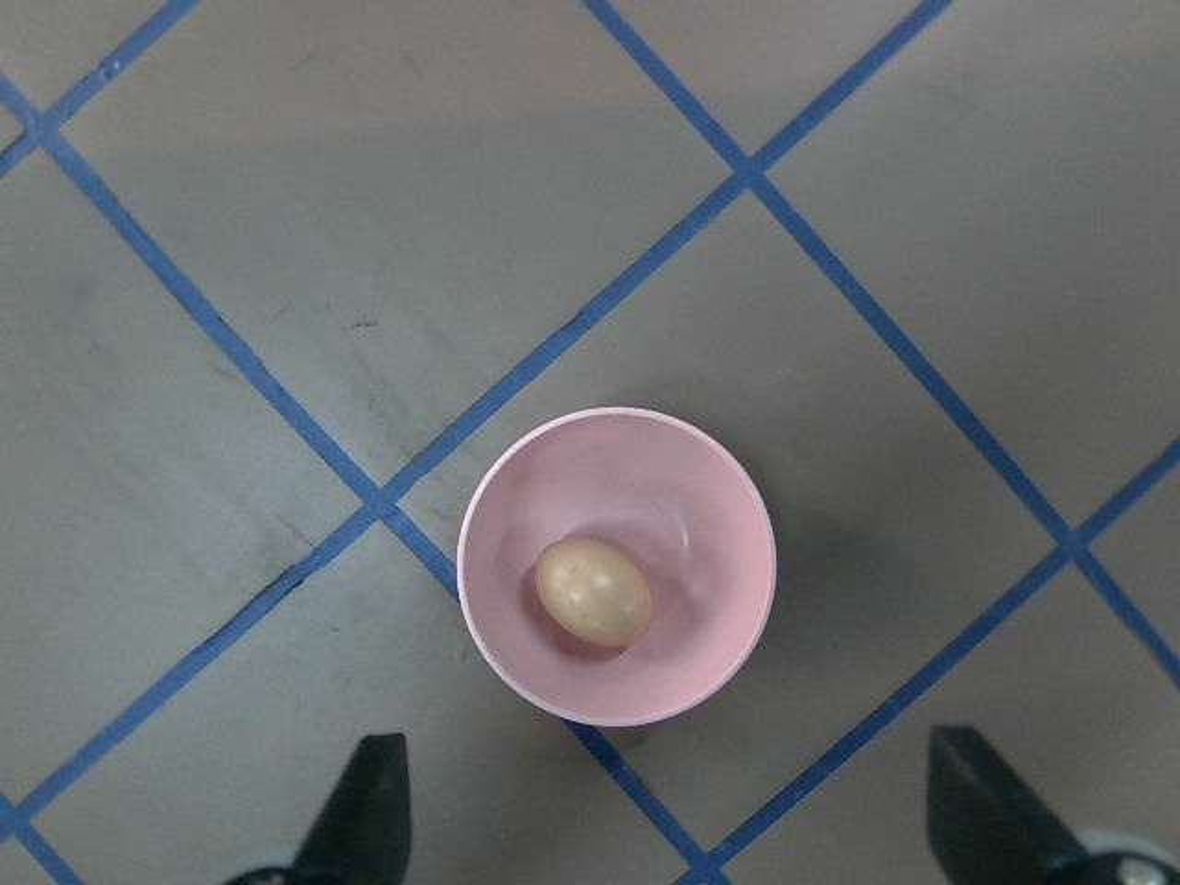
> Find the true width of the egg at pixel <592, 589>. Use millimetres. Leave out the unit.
55
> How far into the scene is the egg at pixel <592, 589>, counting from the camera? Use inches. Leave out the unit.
14.3
